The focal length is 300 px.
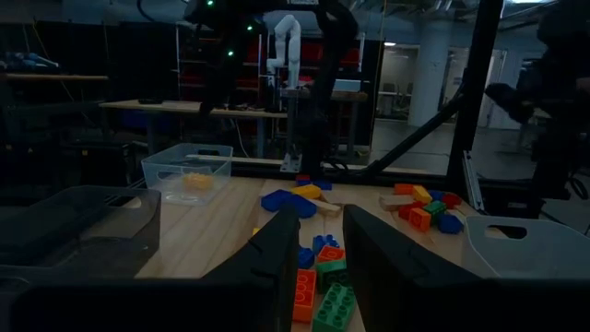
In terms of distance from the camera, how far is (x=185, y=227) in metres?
0.511

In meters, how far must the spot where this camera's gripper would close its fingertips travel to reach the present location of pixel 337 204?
0.523

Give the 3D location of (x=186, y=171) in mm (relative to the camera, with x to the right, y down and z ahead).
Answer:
(-224, 6, 604)

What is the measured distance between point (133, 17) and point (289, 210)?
4005 mm

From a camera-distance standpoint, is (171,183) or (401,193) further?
(401,193)

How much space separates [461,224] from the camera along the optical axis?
1.772 ft

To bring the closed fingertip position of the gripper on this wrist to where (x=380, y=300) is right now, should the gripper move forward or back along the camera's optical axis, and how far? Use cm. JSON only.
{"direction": "back", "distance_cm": 3.7}

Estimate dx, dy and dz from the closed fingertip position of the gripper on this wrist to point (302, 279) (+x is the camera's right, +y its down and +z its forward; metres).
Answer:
(-0.003, 0.114, 0.249)

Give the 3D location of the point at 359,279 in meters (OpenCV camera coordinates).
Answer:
(0.018, 0.033, 0.088)

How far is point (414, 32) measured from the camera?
391.1 cm

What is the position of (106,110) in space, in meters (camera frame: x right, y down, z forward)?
(-2.031, -0.629, 3.154)

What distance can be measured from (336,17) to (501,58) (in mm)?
4345

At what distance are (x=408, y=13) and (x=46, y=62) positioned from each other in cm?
422.1

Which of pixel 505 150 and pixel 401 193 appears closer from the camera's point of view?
pixel 401 193

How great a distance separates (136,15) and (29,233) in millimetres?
3661

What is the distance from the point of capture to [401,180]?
30.30 inches

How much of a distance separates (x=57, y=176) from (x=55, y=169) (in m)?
0.061

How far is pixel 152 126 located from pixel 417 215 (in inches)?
132.14

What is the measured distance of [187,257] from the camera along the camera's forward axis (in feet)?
1.406

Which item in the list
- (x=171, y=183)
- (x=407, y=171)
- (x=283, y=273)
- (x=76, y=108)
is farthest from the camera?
(x=76, y=108)

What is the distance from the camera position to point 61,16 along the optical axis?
324.7cm

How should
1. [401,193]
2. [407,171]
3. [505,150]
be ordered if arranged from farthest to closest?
[505,150] → [407,171] → [401,193]

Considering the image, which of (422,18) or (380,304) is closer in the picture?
(380,304)

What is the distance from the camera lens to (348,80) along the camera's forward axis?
285.9cm

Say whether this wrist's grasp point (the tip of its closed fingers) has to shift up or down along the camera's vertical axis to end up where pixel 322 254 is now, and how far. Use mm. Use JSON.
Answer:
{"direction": "down", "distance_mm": 98}

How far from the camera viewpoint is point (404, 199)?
0.649 meters

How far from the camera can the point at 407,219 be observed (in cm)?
58.3
